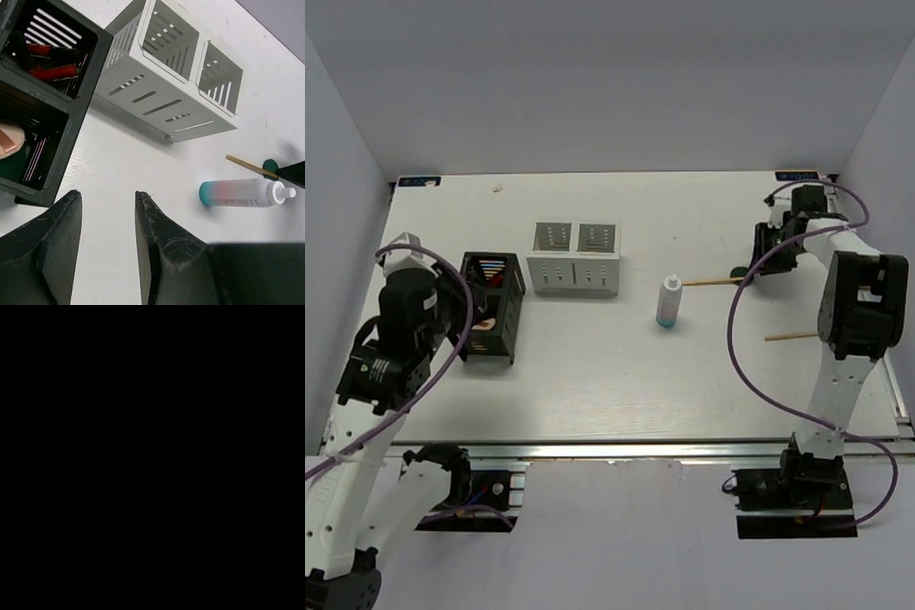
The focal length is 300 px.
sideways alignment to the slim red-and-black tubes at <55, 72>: left by 0.06 metres
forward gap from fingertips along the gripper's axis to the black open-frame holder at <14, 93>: 0.13 metres
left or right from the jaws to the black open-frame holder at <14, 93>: left
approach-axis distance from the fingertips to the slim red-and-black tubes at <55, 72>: 0.17 metres
